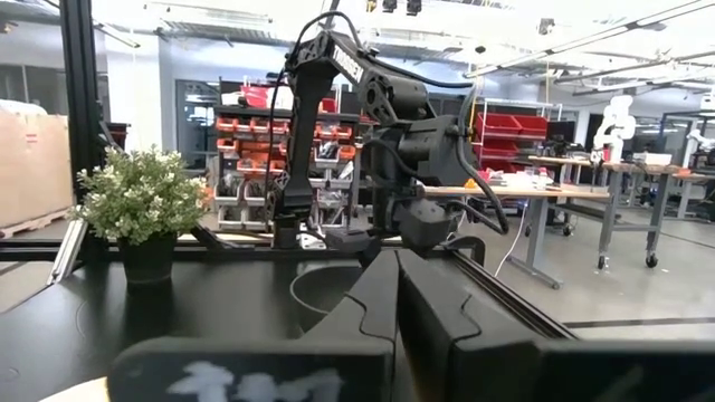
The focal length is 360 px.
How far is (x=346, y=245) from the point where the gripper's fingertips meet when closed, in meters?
0.322

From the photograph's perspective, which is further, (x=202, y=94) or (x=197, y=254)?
(x=202, y=94)

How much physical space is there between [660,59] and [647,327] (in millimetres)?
4221

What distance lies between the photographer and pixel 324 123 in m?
2.119

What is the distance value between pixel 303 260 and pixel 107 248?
0.354m

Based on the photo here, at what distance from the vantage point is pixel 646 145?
4.726 metres

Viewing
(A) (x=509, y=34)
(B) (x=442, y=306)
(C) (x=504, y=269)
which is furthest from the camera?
(A) (x=509, y=34)

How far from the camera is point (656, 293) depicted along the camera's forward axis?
2.555 metres

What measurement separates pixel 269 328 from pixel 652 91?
6337 mm

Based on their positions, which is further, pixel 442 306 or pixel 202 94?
pixel 202 94

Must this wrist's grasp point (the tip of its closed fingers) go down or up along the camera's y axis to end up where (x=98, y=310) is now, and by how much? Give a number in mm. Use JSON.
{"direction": "down", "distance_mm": 127}

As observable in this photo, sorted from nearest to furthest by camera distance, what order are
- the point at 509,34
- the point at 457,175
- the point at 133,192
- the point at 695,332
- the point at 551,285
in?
the point at 457,175 → the point at 133,192 → the point at 695,332 → the point at 551,285 → the point at 509,34

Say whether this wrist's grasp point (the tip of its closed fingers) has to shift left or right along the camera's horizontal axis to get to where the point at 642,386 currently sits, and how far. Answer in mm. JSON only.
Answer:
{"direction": "right", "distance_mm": 18}

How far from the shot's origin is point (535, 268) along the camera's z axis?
2.791m

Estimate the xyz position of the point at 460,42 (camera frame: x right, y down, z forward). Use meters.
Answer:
(1.345, -2.100, 4.756)

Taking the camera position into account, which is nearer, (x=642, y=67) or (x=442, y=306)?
(x=442, y=306)

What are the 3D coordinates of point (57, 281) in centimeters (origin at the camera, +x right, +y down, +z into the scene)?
(-46.8, 12.4, 55.7)

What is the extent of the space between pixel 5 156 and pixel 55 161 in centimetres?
49.6

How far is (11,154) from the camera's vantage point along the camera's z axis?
291.5 cm

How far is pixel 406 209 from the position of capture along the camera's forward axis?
0.434m

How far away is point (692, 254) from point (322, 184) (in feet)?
12.398

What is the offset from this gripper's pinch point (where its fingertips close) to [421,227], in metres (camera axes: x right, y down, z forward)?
(0.062, 0.010, 0.310)

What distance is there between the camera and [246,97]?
2241 millimetres

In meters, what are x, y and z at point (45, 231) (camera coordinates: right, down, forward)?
(-2.750, 0.259, 3.147)

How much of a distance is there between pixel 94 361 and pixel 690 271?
4072 millimetres

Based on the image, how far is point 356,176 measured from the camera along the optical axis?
2393 millimetres

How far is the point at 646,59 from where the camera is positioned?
4.651m
